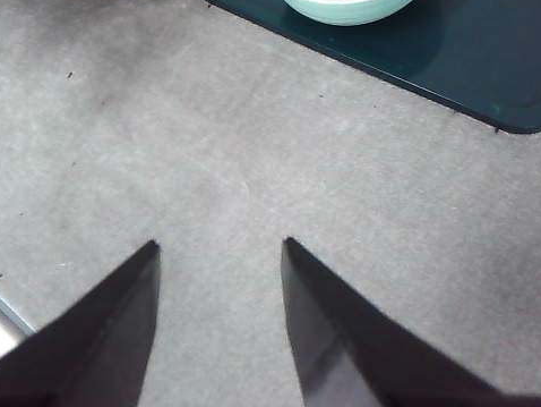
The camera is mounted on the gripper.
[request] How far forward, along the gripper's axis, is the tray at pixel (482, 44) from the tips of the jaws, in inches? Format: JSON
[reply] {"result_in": 8.2}
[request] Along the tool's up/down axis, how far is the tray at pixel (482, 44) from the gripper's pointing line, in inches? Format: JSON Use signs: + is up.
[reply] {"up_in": 0.3}
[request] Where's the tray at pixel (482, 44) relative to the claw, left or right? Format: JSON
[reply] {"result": "right"}
